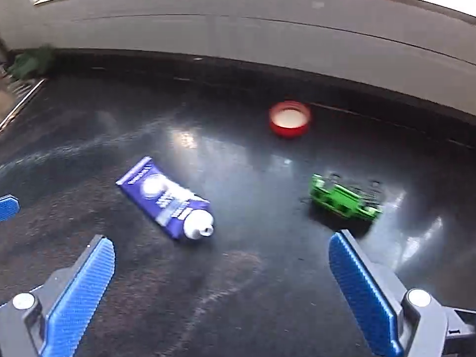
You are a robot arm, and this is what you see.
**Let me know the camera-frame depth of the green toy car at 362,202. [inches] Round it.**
11 inches

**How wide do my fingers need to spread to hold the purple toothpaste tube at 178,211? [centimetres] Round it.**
5 centimetres

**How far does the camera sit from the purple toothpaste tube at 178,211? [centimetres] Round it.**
33 centimetres

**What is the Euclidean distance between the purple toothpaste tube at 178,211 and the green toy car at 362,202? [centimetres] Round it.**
20 centimetres

